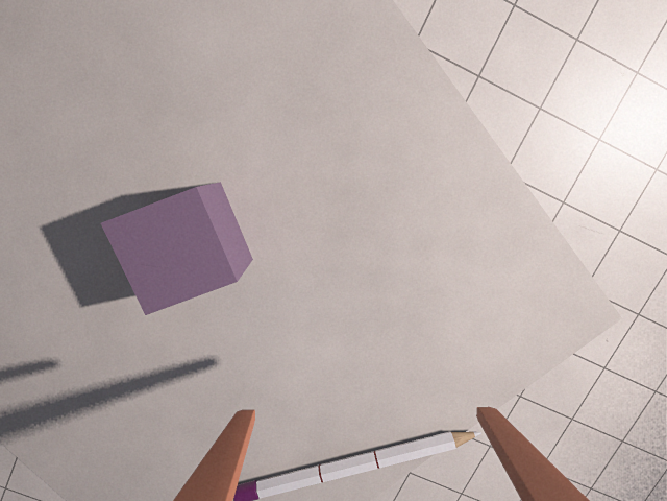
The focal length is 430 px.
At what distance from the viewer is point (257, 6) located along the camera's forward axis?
20.0 cm

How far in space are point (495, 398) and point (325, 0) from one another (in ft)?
0.74

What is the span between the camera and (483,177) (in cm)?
21.8

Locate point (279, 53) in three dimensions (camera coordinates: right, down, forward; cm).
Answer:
(-2.5, -9.3, 20.4)

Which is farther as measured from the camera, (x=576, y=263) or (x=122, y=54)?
(x=576, y=263)

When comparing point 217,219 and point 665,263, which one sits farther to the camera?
point 665,263

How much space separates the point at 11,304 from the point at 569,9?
314 millimetres

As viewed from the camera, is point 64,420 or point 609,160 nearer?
point 609,160

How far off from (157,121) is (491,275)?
186 millimetres

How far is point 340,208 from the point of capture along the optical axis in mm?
219

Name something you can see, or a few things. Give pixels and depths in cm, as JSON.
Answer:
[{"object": "block", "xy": [179, 246], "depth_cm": 17.9}, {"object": "pencil", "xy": [351, 466], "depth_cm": 24.0}]

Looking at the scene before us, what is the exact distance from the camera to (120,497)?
0.25 metres

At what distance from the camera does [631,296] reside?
234mm

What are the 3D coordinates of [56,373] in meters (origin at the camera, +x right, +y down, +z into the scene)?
(-0.150, 0.066, 0.234)

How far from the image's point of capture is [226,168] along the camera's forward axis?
0.21 metres

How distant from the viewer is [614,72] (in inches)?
8.29

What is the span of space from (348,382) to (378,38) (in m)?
0.18

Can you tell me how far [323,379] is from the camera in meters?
0.24
